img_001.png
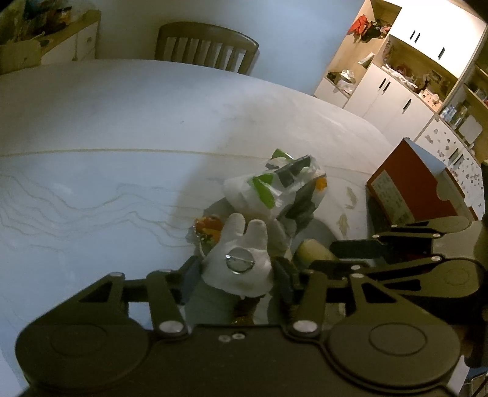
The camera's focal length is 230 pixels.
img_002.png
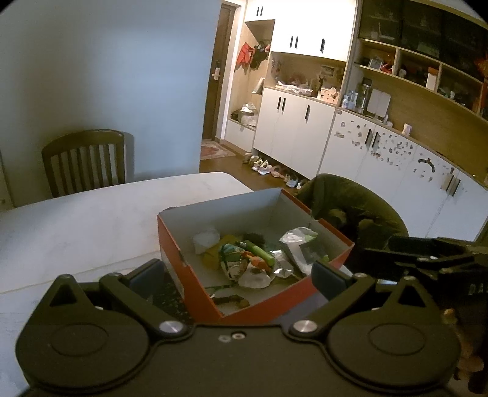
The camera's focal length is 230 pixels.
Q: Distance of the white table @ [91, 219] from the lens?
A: 46.1 cm
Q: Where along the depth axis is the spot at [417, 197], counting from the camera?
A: 141.7 cm
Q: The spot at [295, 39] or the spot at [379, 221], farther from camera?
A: the spot at [295, 39]
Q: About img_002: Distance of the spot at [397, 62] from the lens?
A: 126.6 cm
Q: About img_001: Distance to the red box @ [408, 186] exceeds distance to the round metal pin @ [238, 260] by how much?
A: 12.9 cm
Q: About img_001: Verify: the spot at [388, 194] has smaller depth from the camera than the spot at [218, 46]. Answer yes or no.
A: yes
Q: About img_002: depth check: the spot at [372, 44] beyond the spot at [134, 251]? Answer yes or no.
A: yes
